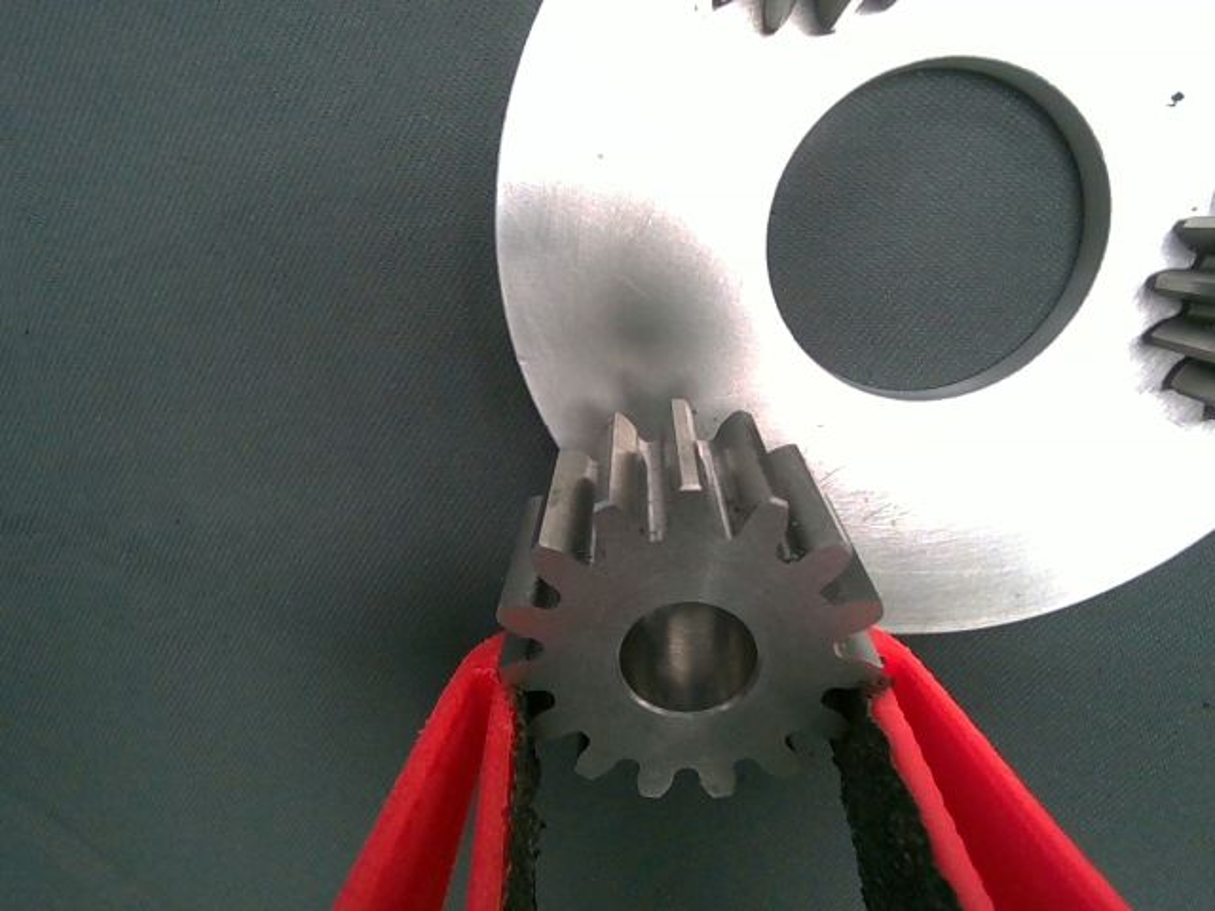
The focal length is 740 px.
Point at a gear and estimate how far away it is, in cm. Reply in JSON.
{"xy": [690, 598], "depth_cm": 7.5}
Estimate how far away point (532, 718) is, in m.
0.082
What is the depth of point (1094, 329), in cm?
11.3
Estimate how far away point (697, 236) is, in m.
0.115
